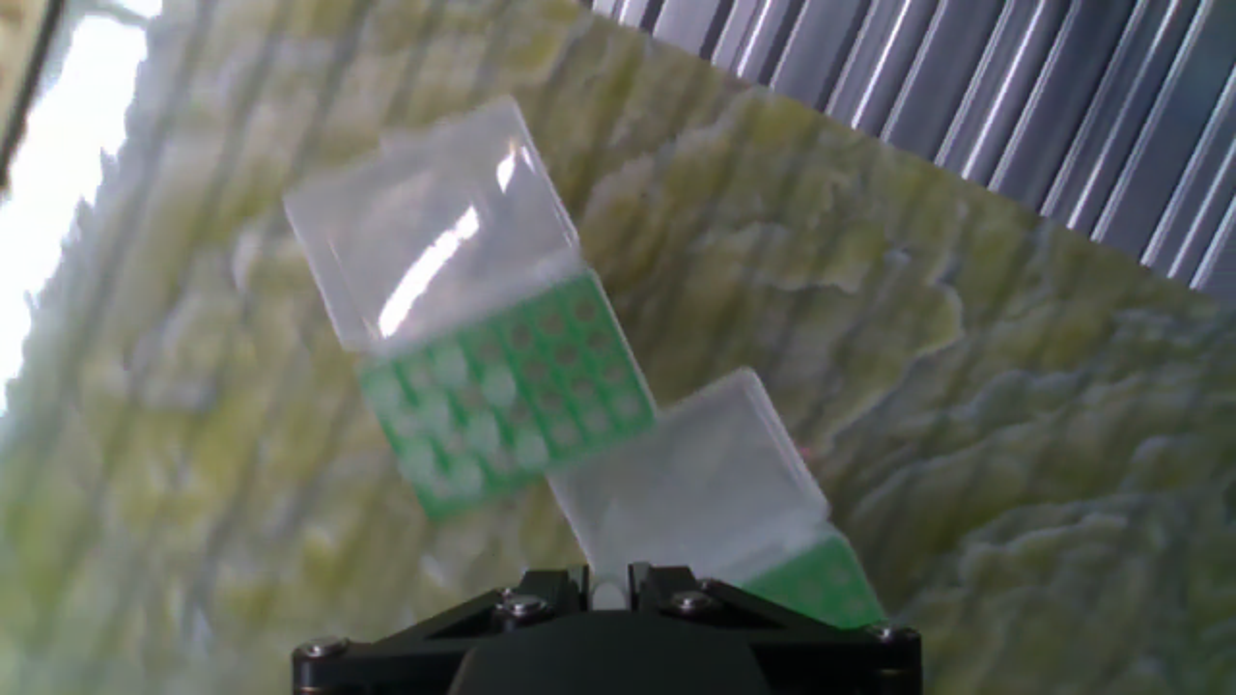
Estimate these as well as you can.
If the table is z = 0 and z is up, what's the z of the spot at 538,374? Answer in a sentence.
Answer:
It's 13.7cm up.
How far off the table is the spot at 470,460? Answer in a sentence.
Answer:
It's 13.9cm up.
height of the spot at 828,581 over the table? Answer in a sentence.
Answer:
Its height is 13.2cm.
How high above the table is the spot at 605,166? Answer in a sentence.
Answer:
It's 0.0cm up.
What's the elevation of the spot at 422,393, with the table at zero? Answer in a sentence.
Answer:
It's 13.8cm up.
